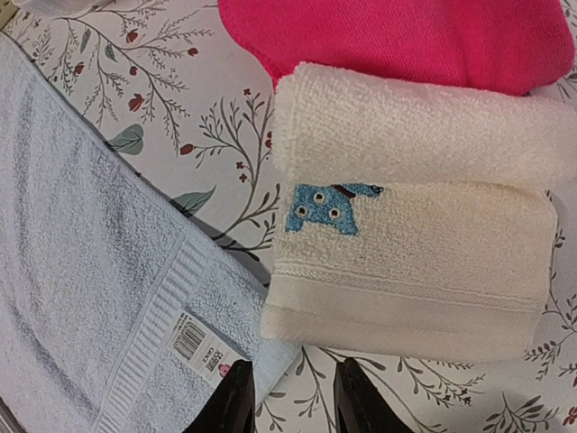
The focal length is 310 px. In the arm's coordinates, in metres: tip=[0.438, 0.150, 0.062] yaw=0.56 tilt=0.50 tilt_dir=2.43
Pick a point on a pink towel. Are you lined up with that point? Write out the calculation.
Pink towel: pixel (508, 47)
Spot straight below the gripper: (302, 347)
Offset right in the picture ~ 0.092 m
Offset up in the picture ~ 0.119 m
Picture right, in the arm's axes = (cos(yaw), sin(yaw)) = (cos(0.56), sin(0.56)) = (0.847, 0.531)
Picture up, in the arm's axes = (-sin(yaw), cos(yaw)) = (-0.531, 0.847)
Move = offset right * picture right + offset up * picture up = 0.092 * (0.847, 0.531) + 0.119 * (-0.531, 0.847) = (0.015, 0.150) m
Target = tip + move = (0.438, 0.150) + (0.015, 0.150) = (0.453, 0.300) m
Length of the move = sqrt(0.015**2 + 0.150**2) = 0.151 m
Lined up (within 0.02 m)? 0.151 >= 0.02, so no
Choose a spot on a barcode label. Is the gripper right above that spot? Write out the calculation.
Barcode label: pixel (195, 345)
Spot straight below the gripper: (302, 347)
Offset right in the picture ~ -0.064 m
Offset up in the picture ~ -0.018 m
Picture right, in the arm's axes = (cos(yaw), sin(yaw)) = (cos(0.56), sin(0.56)) = (0.847, 0.531)
Picture up, in the arm's axes = (-sin(yaw), cos(yaw)) = (-0.531, 0.847)
Move = offset right * picture right + offset up * picture up = -0.064 * (0.847, 0.531) + (-0.018) * (-0.531, 0.847) = (-0.045, -0.049) m
Target = tip + move = (0.438, 0.150) + (-0.045, -0.049) = (0.393, 0.101) m
Length of the move = sqrt((-0.045)**2 + (-0.049)**2) = 0.067 m
Lined up (within 0.02 m)? 0.067 >= 0.02, so no
